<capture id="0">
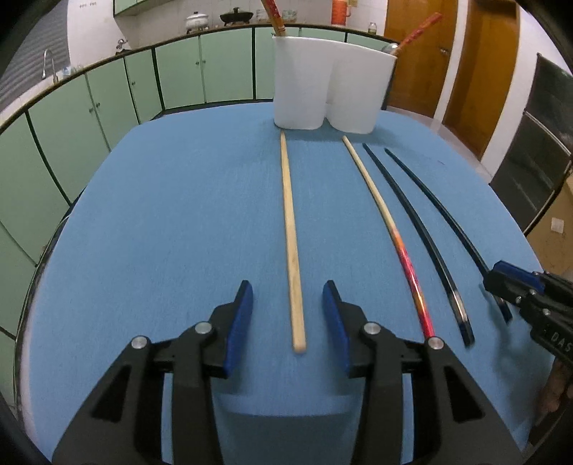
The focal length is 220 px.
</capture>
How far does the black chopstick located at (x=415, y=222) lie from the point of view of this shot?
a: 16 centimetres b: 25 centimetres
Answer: a
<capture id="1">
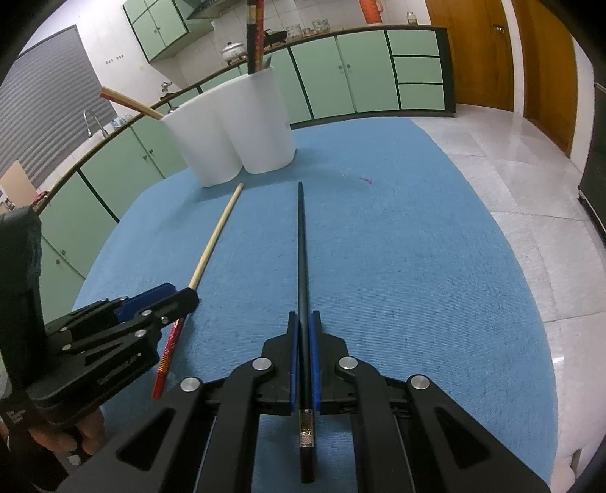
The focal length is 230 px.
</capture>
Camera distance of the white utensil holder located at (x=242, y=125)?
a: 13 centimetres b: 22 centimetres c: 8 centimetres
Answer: b
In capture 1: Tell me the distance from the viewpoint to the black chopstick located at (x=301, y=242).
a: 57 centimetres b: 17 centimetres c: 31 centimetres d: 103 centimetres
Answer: b
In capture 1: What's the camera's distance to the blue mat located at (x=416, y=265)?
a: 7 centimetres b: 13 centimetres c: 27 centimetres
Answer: b
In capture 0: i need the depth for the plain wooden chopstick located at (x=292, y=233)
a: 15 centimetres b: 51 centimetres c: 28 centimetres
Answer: a
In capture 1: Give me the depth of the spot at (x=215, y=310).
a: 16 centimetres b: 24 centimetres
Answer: a
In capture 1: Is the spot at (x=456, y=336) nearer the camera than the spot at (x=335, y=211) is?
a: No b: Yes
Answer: b
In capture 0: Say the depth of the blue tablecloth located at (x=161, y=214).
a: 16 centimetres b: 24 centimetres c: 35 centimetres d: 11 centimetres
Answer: a
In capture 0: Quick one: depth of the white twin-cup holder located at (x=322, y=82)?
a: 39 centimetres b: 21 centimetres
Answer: b
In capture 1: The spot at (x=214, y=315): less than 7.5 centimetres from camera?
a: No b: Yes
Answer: a
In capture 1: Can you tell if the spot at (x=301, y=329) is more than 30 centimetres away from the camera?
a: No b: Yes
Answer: a
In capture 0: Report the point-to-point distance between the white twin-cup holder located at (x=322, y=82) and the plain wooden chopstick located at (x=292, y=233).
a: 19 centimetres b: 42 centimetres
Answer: a
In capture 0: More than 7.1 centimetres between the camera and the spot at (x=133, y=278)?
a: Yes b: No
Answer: a
